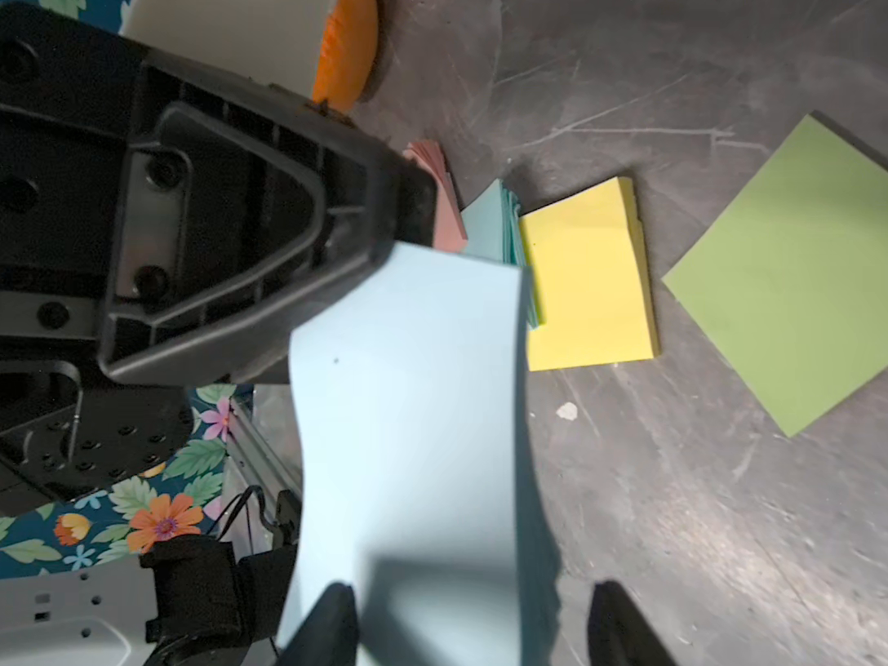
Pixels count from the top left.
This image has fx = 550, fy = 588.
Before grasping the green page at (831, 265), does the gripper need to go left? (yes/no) No
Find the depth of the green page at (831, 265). Approximately 18.8 centimeters
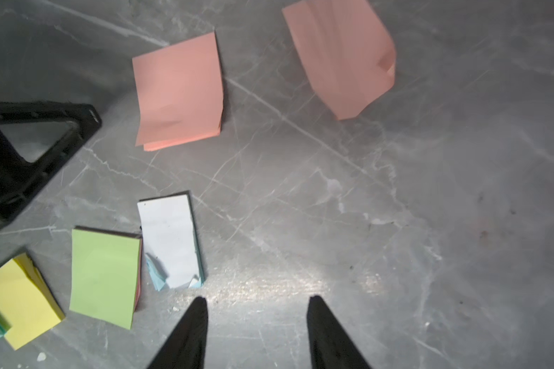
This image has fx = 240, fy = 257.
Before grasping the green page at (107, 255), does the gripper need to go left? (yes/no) Yes
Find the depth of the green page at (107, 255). Approximately 23.0 centimeters
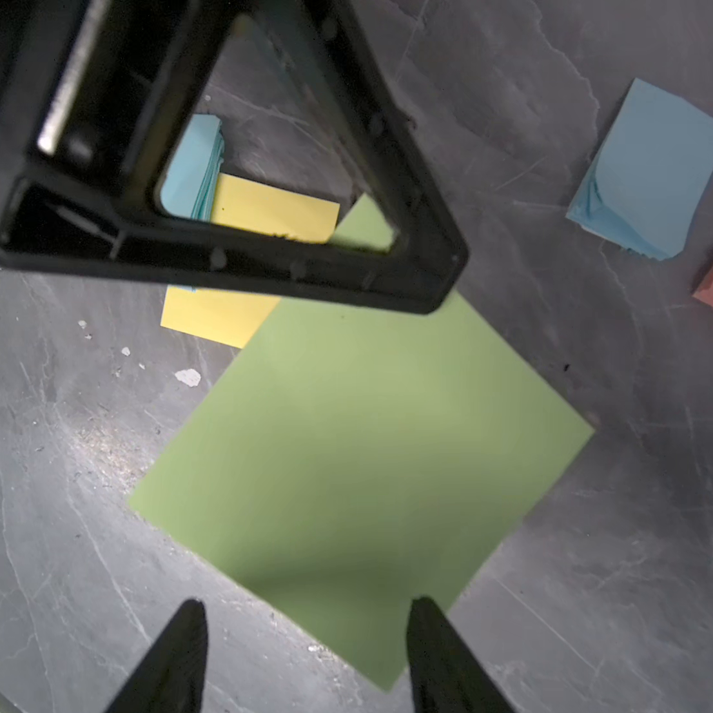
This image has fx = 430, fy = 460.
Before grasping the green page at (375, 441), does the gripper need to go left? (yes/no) No
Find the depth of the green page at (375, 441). Approximately 9.5 centimeters
